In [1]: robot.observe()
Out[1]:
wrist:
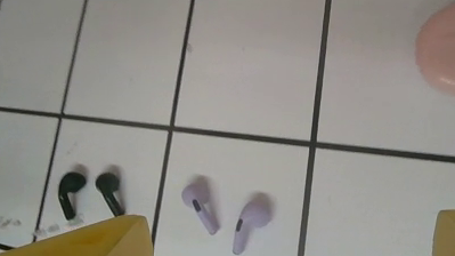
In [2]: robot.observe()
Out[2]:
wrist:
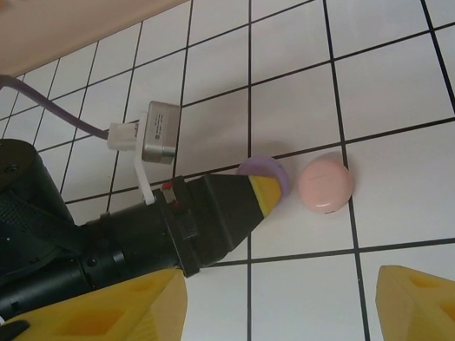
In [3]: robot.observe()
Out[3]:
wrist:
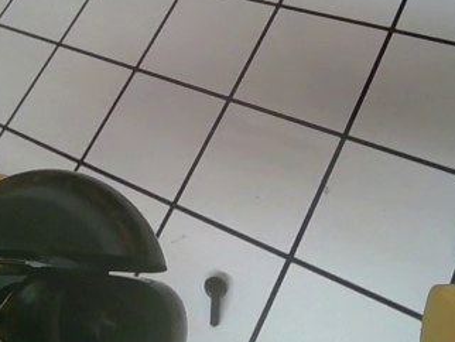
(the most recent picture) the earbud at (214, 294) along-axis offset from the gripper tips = 226mm
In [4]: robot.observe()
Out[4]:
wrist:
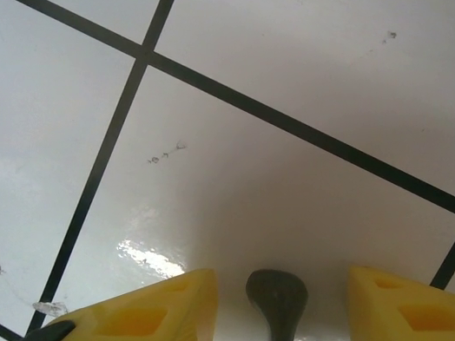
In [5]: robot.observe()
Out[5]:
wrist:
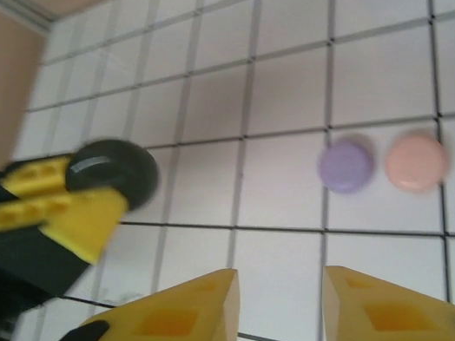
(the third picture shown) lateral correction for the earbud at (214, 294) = 28mm to the right
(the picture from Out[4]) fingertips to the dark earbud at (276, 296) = 4mm
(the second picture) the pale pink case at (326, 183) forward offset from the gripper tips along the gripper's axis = 186mm
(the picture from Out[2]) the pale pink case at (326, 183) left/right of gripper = right
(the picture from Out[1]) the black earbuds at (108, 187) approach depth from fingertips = 165mm
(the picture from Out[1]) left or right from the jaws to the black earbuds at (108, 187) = left
